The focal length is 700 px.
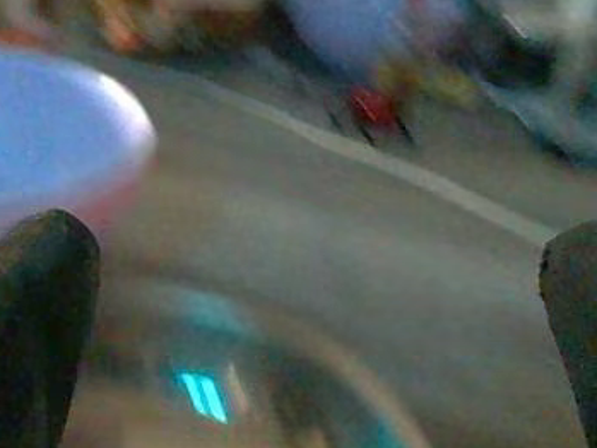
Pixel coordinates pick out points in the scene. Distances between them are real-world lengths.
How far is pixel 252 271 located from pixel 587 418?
0.708 feet

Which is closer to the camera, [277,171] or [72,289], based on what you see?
[72,289]

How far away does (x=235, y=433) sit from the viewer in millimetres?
192

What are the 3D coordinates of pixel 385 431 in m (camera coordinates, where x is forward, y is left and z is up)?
(0.192, -0.024, -0.057)

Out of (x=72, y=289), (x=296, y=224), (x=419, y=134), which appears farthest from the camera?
(x=419, y=134)

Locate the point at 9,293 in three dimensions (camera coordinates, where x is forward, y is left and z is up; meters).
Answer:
(0.071, 0.030, -0.007)

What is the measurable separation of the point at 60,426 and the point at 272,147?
350 millimetres

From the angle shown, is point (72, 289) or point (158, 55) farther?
point (158, 55)

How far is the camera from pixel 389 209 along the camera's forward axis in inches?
14.92

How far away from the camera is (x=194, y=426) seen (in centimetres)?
19.2

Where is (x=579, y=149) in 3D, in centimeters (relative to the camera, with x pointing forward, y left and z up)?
(49.6, -19.8, 5.3)

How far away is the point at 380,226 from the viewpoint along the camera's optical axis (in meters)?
0.359

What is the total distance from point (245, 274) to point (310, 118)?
0.210 m

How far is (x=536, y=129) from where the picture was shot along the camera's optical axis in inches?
20.67

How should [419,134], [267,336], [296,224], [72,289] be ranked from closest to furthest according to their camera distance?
1. [72,289]
2. [267,336]
3. [296,224]
4. [419,134]

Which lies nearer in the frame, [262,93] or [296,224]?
[296,224]

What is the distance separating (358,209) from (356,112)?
0.147m

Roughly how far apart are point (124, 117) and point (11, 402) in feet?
0.657

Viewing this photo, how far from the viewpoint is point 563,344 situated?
94 millimetres

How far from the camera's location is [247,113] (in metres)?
0.472

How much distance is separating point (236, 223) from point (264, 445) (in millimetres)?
161

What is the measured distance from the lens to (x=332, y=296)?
289mm

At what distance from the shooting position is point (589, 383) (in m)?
0.087
